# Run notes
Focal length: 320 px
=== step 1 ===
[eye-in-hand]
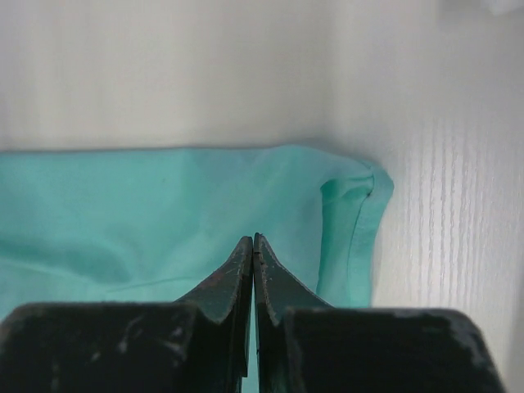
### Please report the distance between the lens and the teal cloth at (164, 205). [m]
0.253 m.

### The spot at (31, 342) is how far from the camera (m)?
0.031 m.

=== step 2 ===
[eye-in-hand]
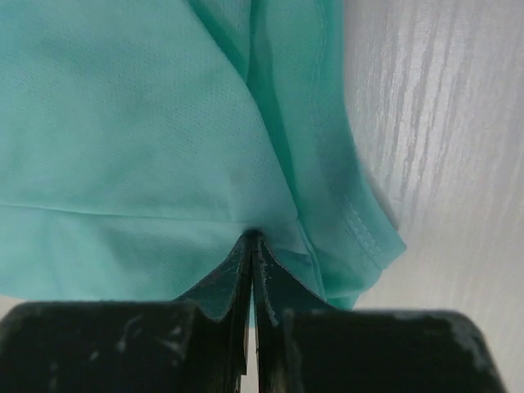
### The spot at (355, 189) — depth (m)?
0.131 m.

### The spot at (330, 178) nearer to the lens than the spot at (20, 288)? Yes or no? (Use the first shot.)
Yes.

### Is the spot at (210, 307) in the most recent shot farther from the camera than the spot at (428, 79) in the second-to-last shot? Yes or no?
No.

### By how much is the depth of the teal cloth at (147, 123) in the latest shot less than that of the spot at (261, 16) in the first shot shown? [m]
0.071 m.

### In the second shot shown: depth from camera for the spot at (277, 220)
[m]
0.139 m.

